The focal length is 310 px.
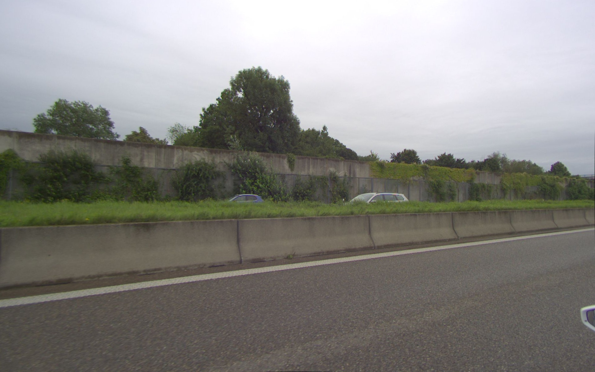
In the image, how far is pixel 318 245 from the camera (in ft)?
22.6

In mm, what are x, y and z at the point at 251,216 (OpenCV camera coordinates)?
(-1024, 568, 6411)

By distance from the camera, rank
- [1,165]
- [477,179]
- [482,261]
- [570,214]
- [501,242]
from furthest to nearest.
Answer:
[477,179] > [1,165] > [570,214] > [501,242] > [482,261]

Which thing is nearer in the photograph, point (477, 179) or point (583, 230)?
point (583, 230)

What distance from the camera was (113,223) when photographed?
498 cm

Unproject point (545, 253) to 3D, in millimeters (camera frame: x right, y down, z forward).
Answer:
(5874, 1504, 7288)

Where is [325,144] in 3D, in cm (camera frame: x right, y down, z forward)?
(385, -632, 4569)

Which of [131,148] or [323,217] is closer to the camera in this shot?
[323,217]

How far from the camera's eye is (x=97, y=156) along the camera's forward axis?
2670 cm

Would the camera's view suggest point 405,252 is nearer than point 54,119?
Yes

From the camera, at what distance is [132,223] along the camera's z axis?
5.19 meters

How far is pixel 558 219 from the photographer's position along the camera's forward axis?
13.5 meters

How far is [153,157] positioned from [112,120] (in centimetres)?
5201

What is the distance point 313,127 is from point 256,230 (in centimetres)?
4369

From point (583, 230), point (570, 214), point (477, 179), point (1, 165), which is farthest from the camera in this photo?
point (477, 179)

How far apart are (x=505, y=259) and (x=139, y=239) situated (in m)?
7.28

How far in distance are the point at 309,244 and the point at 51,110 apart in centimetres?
7216

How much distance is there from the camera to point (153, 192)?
2787cm

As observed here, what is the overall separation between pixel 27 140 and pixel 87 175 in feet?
15.6

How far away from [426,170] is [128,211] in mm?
50110

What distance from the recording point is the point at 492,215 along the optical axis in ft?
36.0

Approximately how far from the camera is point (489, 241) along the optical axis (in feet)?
29.2

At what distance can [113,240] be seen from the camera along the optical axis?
5.03 metres
